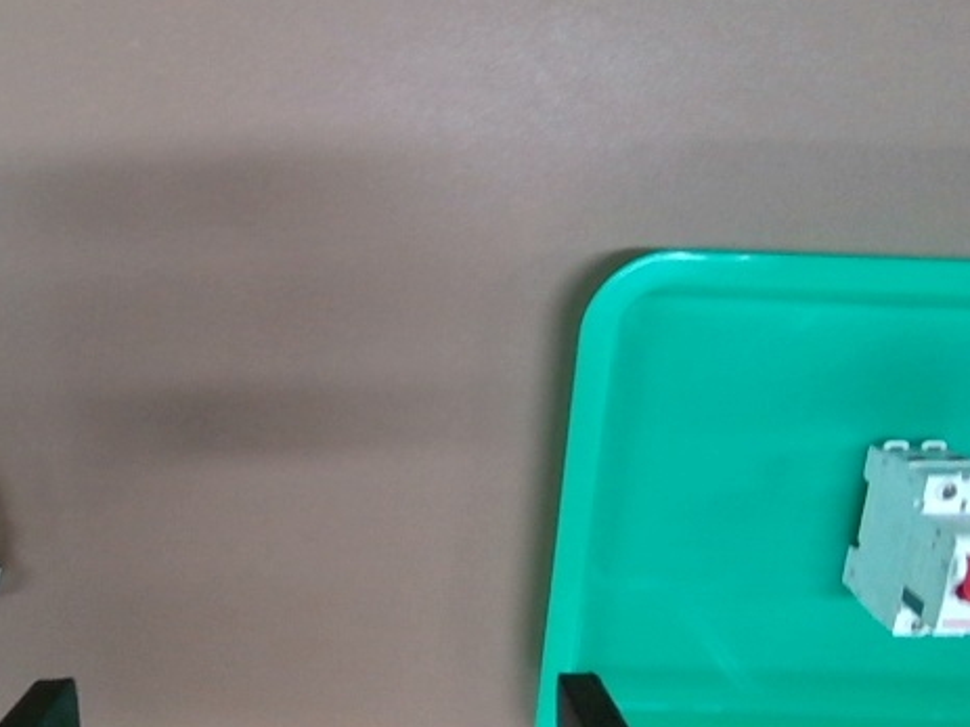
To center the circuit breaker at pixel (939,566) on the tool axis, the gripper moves 24 cm right and 3 cm down.
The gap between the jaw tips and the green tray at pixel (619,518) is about 26 cm.
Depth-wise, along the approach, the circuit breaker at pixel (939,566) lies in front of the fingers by 16 cm.
